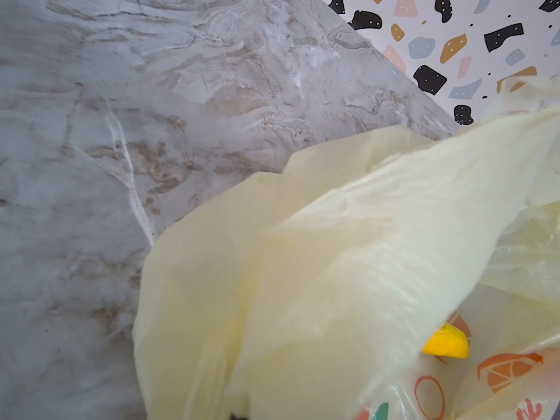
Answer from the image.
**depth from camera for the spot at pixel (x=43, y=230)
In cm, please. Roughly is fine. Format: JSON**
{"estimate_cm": 12}

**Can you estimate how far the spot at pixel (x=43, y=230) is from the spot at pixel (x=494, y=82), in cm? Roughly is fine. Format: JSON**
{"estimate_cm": 60}

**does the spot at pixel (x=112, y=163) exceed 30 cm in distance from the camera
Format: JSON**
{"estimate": false}

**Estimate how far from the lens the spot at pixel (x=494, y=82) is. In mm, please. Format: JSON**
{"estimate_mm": 427}

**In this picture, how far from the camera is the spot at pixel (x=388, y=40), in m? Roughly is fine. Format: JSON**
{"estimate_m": 0.41}

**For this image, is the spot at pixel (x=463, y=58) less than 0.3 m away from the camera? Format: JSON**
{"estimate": false}

